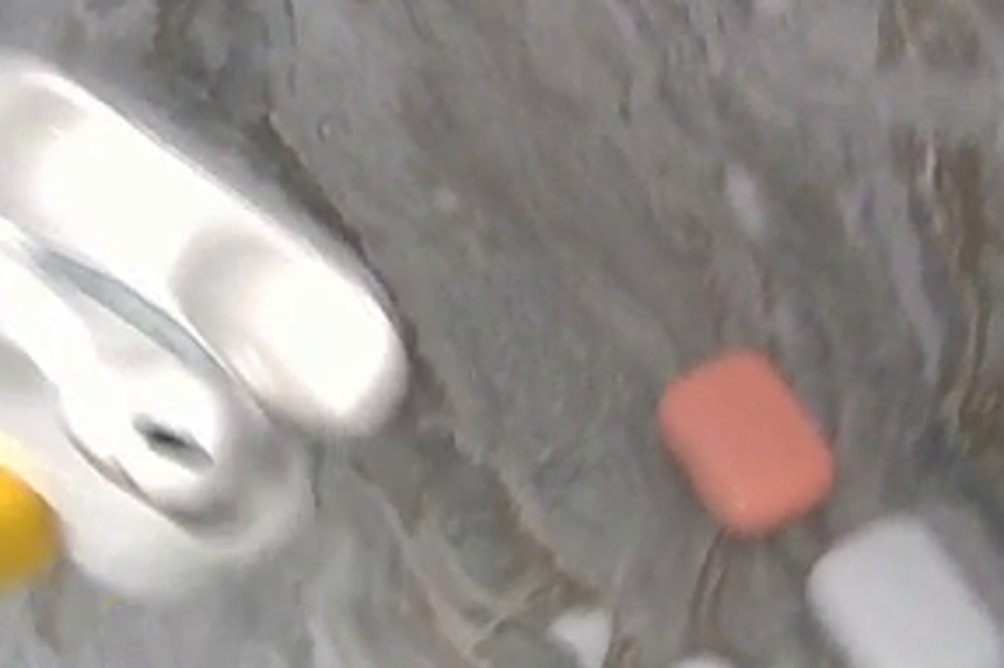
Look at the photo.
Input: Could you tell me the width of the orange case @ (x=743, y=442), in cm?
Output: Approximately 4.5 cm
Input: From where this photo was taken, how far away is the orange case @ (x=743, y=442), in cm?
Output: Approximately 43.9 cm
